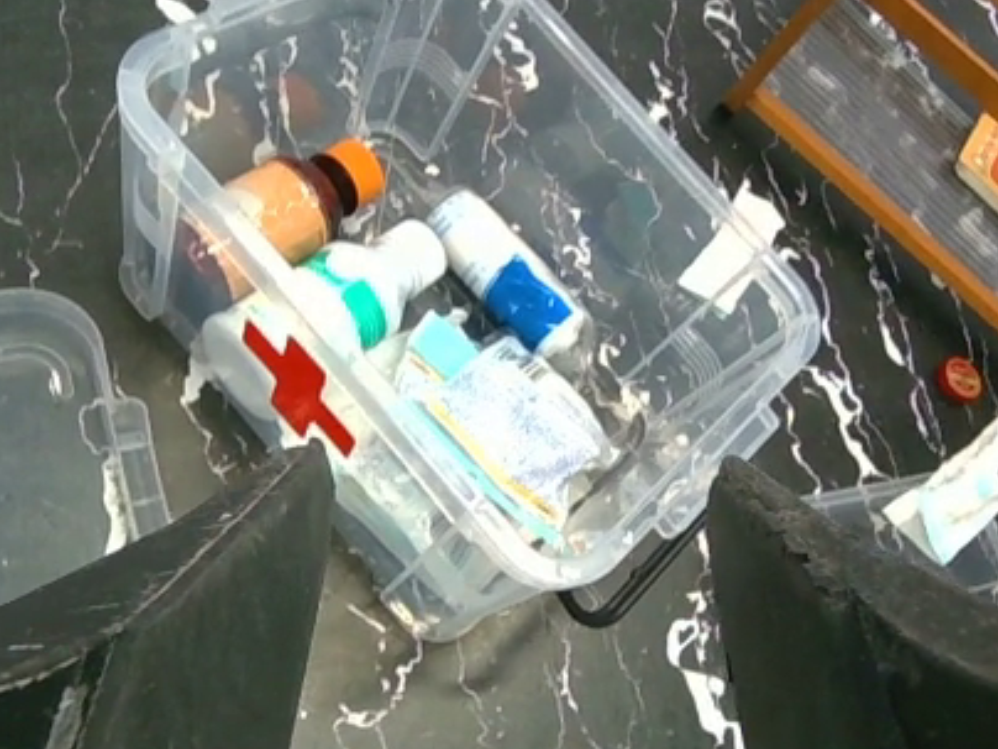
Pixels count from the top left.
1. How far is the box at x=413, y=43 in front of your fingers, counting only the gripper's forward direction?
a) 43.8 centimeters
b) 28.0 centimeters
b
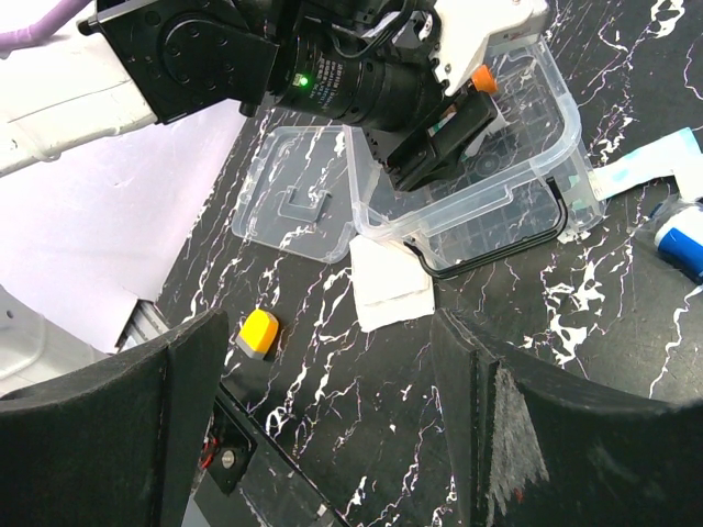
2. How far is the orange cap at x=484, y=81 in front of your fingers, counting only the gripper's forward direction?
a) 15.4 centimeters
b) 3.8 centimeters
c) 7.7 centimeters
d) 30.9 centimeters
d
